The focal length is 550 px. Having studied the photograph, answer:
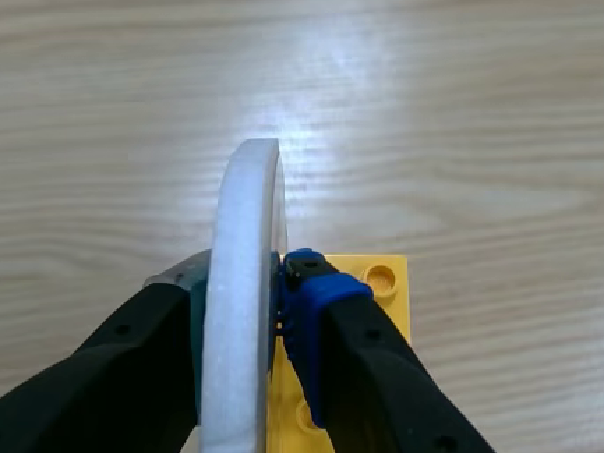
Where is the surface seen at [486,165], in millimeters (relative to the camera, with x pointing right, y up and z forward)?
(73, 24, 217)

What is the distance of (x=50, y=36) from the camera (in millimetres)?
216

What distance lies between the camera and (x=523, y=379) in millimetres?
190

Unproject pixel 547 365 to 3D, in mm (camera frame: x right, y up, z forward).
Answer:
(89, -50, 192)

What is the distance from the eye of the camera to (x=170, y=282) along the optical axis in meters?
0.103

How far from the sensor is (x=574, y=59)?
0.783ft

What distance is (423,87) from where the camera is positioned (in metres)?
0.225

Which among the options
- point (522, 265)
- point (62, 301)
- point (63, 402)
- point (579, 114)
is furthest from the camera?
point (579, 114)

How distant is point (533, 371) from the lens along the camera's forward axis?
0.191m

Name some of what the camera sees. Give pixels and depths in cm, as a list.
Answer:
- thin white disc (235,385): 6.9 cm

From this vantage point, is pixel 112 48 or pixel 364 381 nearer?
pixel 364 381

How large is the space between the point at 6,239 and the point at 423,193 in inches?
5.93

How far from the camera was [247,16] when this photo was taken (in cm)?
22.8

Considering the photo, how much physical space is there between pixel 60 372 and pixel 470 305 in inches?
6.12

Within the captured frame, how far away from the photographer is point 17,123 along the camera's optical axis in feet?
0.665

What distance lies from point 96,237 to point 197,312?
103 millimetres

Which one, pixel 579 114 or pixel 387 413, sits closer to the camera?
pixel 387 413

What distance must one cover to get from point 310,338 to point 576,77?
19.7 centimetres
